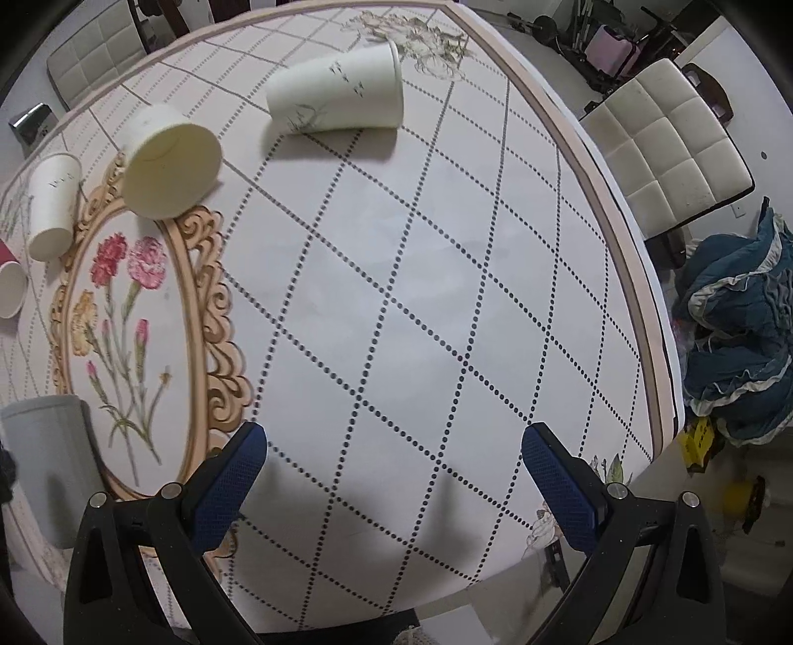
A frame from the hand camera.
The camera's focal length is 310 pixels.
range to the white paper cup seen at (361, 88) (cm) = 14
